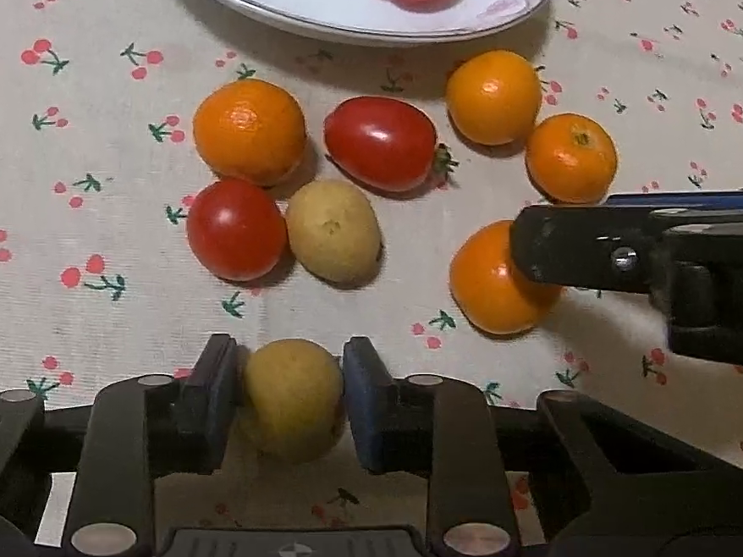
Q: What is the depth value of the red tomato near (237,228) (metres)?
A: About 0.170 m
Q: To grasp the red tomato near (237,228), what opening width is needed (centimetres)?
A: About 2.9 cm
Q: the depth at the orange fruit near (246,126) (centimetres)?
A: About 17.9 cm
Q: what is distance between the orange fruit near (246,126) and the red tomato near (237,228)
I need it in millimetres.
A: About 30 mm
